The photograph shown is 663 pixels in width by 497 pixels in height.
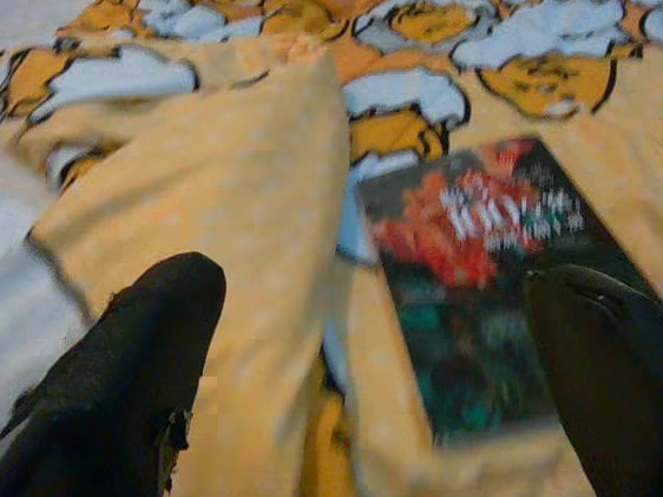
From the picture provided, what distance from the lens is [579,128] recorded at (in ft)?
1.23

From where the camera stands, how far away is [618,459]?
0.07 m

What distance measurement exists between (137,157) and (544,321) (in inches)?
11.35

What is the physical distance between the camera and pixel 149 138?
33.0cm

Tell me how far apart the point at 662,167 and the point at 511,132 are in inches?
4.15

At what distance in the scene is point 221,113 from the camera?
1.102 feet

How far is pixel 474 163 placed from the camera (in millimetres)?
342

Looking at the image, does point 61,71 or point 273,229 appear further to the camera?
point 61,71

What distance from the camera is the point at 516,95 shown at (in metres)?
0.42

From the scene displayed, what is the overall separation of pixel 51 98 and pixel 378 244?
0.28 meters

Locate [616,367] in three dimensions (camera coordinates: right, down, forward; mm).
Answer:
(42, 18, 72)

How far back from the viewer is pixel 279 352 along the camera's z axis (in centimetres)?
23.1

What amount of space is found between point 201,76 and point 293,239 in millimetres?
207

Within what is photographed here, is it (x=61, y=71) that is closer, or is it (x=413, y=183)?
(x=413, y=183)

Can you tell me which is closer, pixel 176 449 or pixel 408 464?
pixel 176 449

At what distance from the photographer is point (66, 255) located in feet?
0.95

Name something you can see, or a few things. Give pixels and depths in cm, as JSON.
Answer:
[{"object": "book", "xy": [484, 268], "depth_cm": 28.8}]

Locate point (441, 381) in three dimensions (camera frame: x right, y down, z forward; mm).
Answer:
(56, 68, 247)
